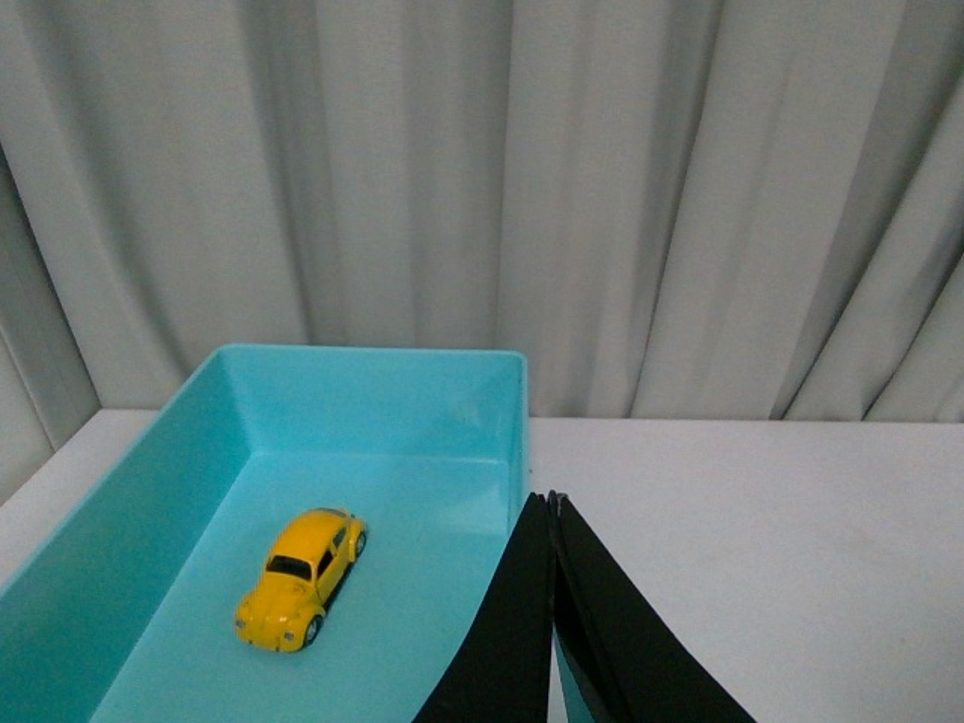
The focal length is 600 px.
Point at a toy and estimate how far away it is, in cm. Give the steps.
Pixel: (279, 616)
Endpoints: (263, 647), (337, 509)
Span in the image = sqrt((337 - 263)^2 + (647 - 509)^2) = 157 px
Real span: about 9.0 cm
Depth = focal length * real span / span in the image = 600 * 9.0 / 157 = 34.4 cm
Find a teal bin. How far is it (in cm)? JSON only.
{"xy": [407, 437], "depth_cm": 49.4}
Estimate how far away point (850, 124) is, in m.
0.392
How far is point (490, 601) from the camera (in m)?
0.072
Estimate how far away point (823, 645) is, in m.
0.367
